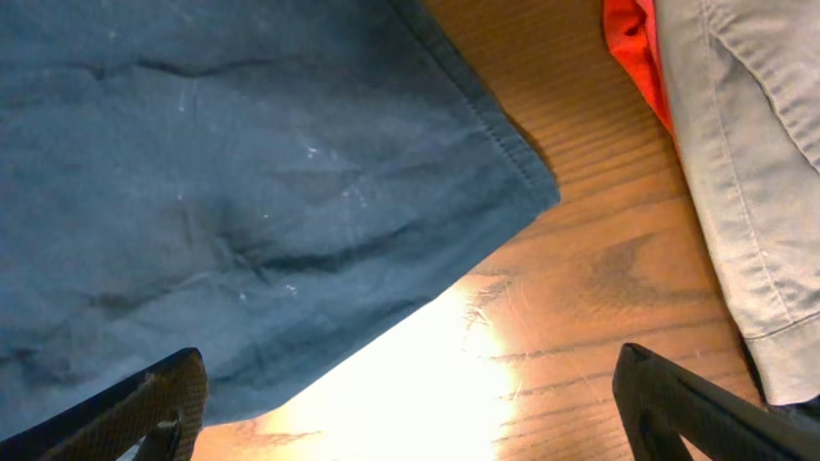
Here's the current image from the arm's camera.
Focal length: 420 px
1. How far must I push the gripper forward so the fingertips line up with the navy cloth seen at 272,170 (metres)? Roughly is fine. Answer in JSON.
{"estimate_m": 0.15}
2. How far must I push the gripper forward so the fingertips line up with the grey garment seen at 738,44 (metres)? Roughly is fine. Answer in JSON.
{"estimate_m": 0.13}
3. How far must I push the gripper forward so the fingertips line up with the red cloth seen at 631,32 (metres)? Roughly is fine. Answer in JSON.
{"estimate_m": 0.15}
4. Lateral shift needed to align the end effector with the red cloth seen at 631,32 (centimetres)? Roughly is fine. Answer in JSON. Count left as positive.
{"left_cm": -11}
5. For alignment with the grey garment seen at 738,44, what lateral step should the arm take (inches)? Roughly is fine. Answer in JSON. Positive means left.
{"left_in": -6}
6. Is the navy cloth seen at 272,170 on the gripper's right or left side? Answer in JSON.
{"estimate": "left"}
